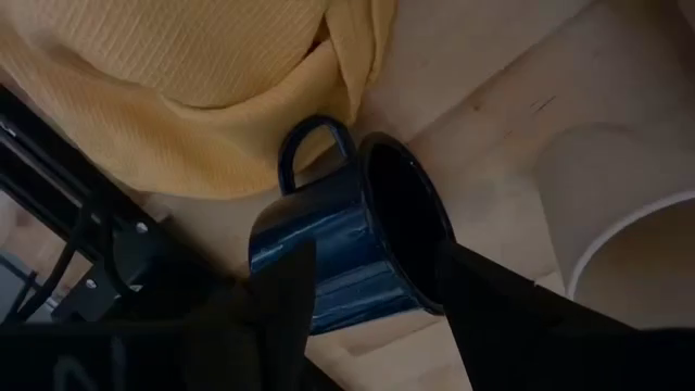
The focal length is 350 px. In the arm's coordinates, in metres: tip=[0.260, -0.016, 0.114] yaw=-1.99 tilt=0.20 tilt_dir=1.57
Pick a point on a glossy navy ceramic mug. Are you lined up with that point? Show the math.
Glossy navy ceramic mug: at (370, 213)
Where the gripper would land: (402, 151)
Gap right in the picture ≈ -0.010 m
Gap up in the picture ≈ -0.007 m
Picture right, in the arm's axes = (cos(yaw), sin(yaw)) = (cos(-1.99), sin(-1.99)) = (-0.407, -0.913)
Picture up, in the arm's axes = (-sin(yaw), cos(yaw)) = (0.913, -0.407)
Move = gap right · picture right + gap up · picture up = -0.010 · (-0.407, -0.913) + (-0.007) · (0.913, -0.407) = (-0.002, 0.012) m
New position = tip + move = (0.260, -0.016) + (-0.002, 0.012) = (0.258, -0.004) m
Distance to move = √((-0.002)² + 0.012²) = 0.012 m
Lined up (within 0.02 m)? 0.012 < 0.02, so yes
